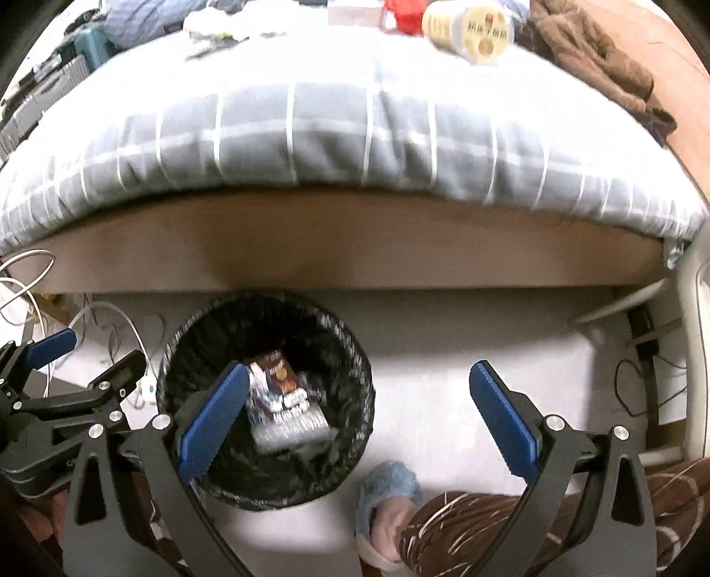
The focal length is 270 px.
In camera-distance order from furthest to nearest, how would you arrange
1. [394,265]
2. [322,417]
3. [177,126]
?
[322,417] > [394,265] > [177,126]

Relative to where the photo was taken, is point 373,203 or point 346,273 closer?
point 373,203

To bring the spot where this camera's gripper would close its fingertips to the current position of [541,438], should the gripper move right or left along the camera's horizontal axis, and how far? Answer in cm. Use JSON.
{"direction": "right", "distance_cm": 5.1}

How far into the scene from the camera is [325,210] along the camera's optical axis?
0.222 metres

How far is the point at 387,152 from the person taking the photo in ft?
0.518

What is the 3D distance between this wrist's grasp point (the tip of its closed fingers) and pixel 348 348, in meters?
0.192

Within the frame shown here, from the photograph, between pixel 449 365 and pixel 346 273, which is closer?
pixel 346 273

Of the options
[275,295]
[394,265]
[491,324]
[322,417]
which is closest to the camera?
[394,265]

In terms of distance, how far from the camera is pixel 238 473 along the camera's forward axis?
27.6 cm

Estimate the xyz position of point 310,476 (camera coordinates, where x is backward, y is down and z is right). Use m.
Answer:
(-0.270, 0.225, -0.062)

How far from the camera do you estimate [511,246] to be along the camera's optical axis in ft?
0.915

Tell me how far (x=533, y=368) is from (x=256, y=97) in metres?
0.744

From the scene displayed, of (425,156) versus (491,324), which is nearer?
(425,156)

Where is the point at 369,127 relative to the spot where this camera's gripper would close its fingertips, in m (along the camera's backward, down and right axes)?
(-0.018, -0.135, 0.004)

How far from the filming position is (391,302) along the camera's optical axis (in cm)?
63.0

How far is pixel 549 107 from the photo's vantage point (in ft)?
0.529

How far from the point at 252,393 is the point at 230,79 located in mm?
457

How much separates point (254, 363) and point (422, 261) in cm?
32.3

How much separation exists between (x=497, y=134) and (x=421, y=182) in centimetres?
6.9

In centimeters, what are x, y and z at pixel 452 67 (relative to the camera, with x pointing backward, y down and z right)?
(-15.7, -17.9, 7.3)

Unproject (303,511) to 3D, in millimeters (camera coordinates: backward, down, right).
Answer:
(-417, 459, -121)

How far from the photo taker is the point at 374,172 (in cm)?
16.8

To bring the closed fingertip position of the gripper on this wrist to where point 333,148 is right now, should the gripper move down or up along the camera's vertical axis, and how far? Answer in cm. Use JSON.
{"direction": "up", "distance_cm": 12.3}

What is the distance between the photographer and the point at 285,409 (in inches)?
17.76

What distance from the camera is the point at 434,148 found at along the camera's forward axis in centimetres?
15.6

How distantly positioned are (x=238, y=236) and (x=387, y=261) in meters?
0.159

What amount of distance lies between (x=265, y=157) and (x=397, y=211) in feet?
0.395
